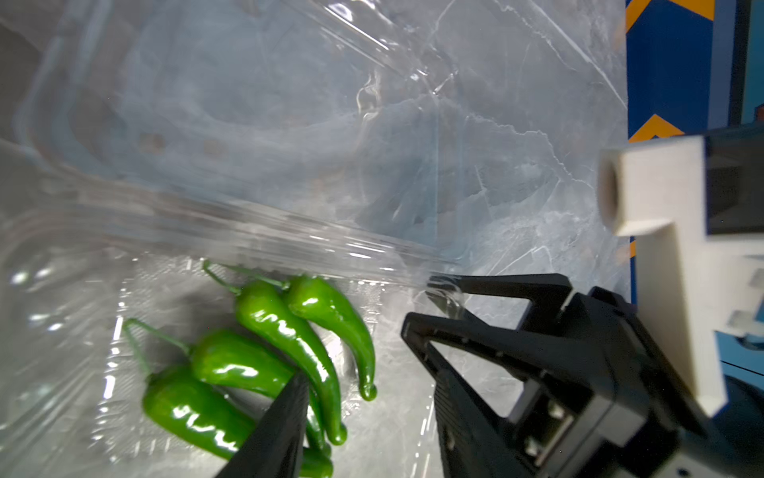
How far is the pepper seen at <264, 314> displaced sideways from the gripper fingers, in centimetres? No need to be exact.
left by 5 cm
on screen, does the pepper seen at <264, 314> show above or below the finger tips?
above
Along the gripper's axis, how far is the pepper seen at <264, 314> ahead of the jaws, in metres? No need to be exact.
~0.04 m
